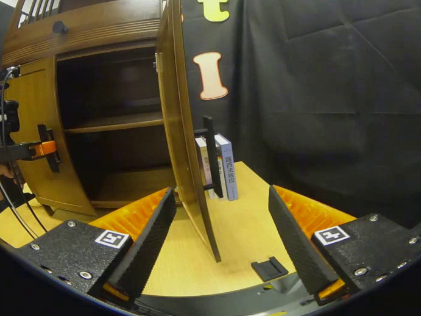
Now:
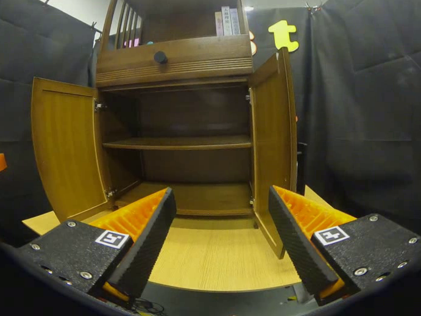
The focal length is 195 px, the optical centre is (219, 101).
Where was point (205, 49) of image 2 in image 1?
[108, 14]
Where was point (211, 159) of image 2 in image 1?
[134, 141]
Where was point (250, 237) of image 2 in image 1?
[184, 231]
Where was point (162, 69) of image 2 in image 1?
[62, 41]
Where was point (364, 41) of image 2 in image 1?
[300, 9]
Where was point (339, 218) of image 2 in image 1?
on the gripper
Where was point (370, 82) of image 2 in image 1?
[306, 51]
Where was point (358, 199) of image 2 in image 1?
[305, 178]
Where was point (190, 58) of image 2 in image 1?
[92, 26]
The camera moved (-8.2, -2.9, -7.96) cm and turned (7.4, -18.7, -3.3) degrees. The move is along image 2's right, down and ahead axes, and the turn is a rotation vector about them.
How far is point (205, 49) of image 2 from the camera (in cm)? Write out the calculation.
In image 1: (108, 14)
Lens distortion: too large to triangulate
Estimated depth ≈ 58.3 cm
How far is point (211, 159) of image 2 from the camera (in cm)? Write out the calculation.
In image 1: (134, 141)
Lens distortion: too large to triangulate
Estimated depth ≈ 92.1 cm
